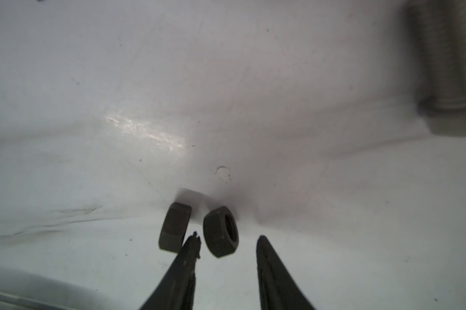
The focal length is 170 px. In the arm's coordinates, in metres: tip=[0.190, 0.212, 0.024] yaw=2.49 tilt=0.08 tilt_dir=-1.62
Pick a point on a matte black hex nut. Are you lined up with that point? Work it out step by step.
Matte black hex nut: at (220, 233)
Going straight down, the gripper lands at: (224, 245)
Offset right in the image ≈ -0.001 m
Offset up in the image ≈ 0.013 m
Image right, in the arm's axes = (cos(yaw), sin(yaw)) = (cos(2.49), sin(2.49)) = (-0.795, 0.606)
Image up, in the arm's axes = (-sin(yaw), cos(yaw)) = (-0.606, -0.795)
Move = offset right × image right + offset up × image up = -0.001 × (-0.795, 0.606) + 0.013 × (-0.606, -0.795) = (-0.007, -0.011) m
Goal = tip + move = (0.190, 0.212) + (-0.007, -0.011) = (0.183, 0.201) m
Length of the move = √((-0.007)² + (-0.011)²) = 0.013 m
Lined up (within 0.02 m)? 0.013 < 0.02, so yes
